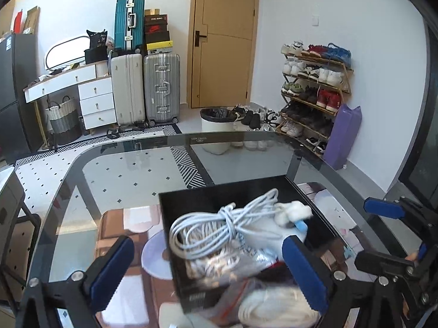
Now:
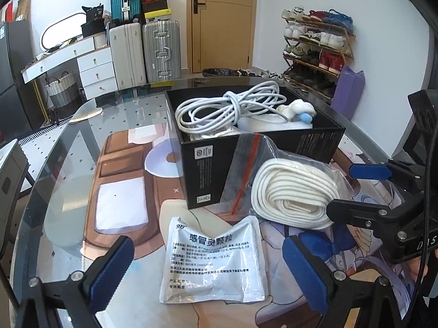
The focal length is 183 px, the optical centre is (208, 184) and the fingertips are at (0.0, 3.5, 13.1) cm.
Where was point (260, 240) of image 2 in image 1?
out of view
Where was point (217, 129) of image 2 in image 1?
[212, 253]
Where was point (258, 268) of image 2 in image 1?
out of view
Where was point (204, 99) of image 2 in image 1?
[199, 214]
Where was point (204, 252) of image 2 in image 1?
out of view
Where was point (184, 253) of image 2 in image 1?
out of view
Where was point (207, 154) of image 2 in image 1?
[201, 295]
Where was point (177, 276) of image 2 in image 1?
out of view
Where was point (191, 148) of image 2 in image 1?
[186, 295]
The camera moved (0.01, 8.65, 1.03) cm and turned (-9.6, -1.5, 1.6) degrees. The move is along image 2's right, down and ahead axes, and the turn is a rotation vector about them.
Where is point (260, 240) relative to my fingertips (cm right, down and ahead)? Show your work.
Same point in image 1: out of view, so can't triangulate
Estimated depth ≈ 13.7 cm
Right of the camera ≈ 4.2 cm
Down from the camera ≈ 4.4 cm
From the fingertips = (right, down, depth) − fingertips = (4.2, 4.4, 13.7) − (0.0, 3.5, 13.1) = (4.2, 0.9, 0.6) cm
Is that point where the fingertips would close? maybe
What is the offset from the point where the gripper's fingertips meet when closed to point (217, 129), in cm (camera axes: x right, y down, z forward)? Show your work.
Same point in image 1: (212, 253)
Lens distortion: small
Corrected for the turn = (212, 253) rotated by (9.6, 1.5, -1.6) degrees = (218, 220)
Disparity in y = 220 − 129 = 91 px
Pixels from centre = 220 − 184 = 36 px
Depth = (focal length × move down − pixels from centre × move ahead) ÷ disparity = (183 × 8.65 − 36 × 1.03) ÷ 91 = (1582.95 − 37.08) ÷ 91 = 1545.87 ÷ 91 = 17.0 cm
Right of the camera ≈ 0.8 cm
Down from the camera ≈ -5.3 cm
From the fingertips = (right, down, depth) − fingertips = (0.8, -5.3, 17.0) − (0.0, 3.5, 13.1) = (0.8, -8.8, 3.9) cm
Is that point where the fingertips would close? no
